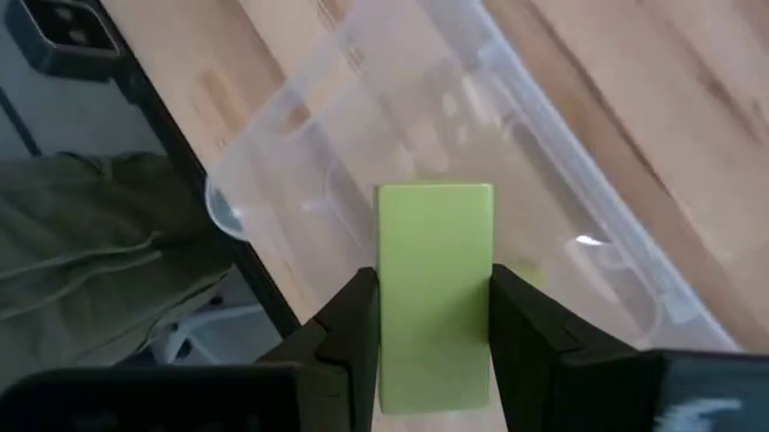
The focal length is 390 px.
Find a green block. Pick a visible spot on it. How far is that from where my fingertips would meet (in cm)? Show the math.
Where the fingertips would meet: at (430, 283), depth ≈ 10.9 cm
Green block: at (436, 216), depth ≈ 9.7 cm
Forward = object depth - fingertip depth = 9.7 - 10.9 = -1.2 cm
Right of the fingertips ≈ 0.0 cm
Down from the fingertips ≈ -1.9 cm
Straight-line distance = sqrt(forward^2 + right^2 + down^2) = sqrt((-1.2)^2 + 0.0^2 + (-1.9)^2) = 2.2 cm
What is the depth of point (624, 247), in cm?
19.2
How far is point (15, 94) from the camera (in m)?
1.083
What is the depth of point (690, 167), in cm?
17.6
